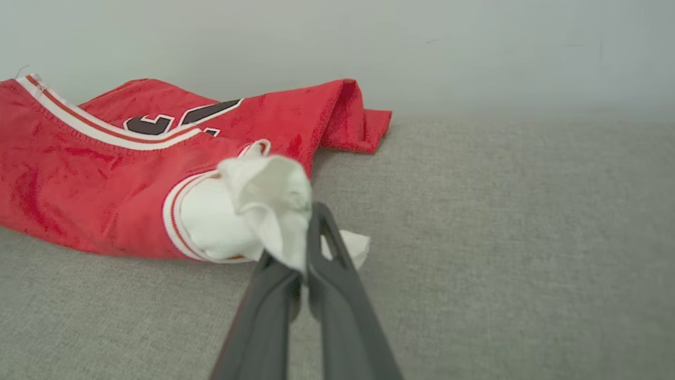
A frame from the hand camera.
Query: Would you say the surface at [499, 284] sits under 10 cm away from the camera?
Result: No.
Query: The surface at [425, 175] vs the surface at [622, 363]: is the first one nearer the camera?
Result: No.
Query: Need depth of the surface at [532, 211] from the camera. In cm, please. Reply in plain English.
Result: The distance from the camera to the surface at [532, 211] is 22.2 cm.
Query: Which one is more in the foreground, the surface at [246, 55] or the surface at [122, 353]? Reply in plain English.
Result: For the surface at [246, 55] versus the surface at [122, 353], closer to the camera is the surface at [122, 353].
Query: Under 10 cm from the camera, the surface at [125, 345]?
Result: No.
